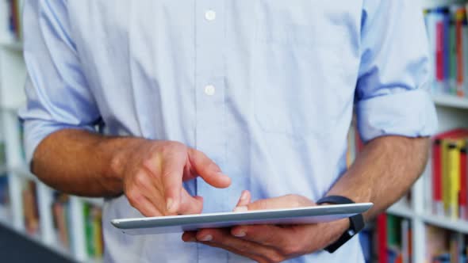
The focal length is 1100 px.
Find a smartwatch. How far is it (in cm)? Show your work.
Location: (352, 221)
Edges: (339, 196), (347, 241)
Span in the image = √((347 − 339)² + (241 − 196)²) = 46 px
Physical span ≈ 4.9 cm
Distance = focal length × physical span ÷ span in the image = 1100 × 4.9 ÷ 46 = 117.2 cm
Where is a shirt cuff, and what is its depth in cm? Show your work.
Location: (397, 115)
Edges: (358, 119), (435, 112)
Span in the image = √((435 − 358)² + (119 − 112)²) = 77 px
Physical span ≈ 8.6 cm
Distance = focal length × physical span ÷ span in the image = 1100 × 8.6 ÷ 77 = 122.9 cm
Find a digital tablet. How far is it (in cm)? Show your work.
Location: (237, 219)
Edges: (116, 226), (370, 205)
Span in the image = √((370 − 116)² + (226 − 205)²) = 255 px
Physical span ≈ 23.4 cm
Distance = focal length × physical span ÷ span in the image = 1100 × 23.4 ÷ 255 = 100.9 cm
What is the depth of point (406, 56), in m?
1.21
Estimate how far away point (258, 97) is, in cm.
116.6
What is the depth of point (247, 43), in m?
1.16
